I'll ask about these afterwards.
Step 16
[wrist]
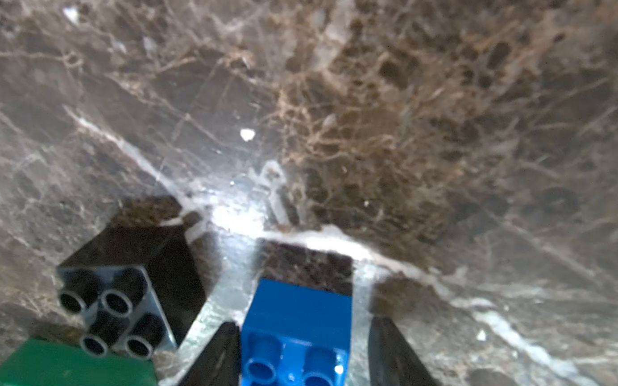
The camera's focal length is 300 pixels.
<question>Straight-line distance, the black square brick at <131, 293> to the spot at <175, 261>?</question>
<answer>Around 0.6 in</answer>
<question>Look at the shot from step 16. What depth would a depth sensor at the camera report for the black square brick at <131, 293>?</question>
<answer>Around 3.4 in</answer>
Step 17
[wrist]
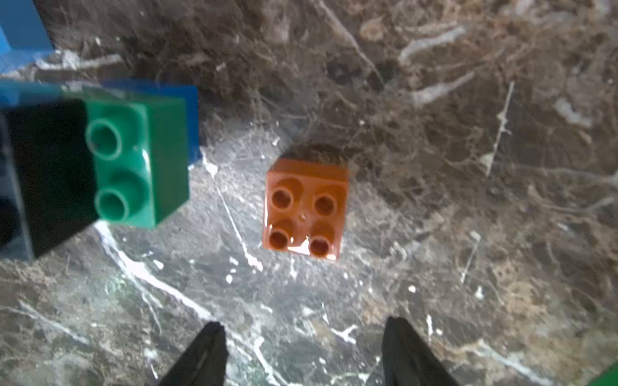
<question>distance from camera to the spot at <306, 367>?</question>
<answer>Around 6.8 in</answer>
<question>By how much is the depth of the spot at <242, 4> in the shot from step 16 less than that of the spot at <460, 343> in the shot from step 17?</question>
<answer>3.3 in</answer>
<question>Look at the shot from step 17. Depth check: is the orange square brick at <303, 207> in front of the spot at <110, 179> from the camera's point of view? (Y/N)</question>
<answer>N</answer>
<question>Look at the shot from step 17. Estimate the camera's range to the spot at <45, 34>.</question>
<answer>Around 4.9 in</answer>
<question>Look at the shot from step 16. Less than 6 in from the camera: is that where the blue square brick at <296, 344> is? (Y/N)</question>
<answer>Y</answer>
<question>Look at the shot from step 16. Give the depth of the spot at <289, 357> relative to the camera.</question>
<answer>Around 3.6 in</answer>
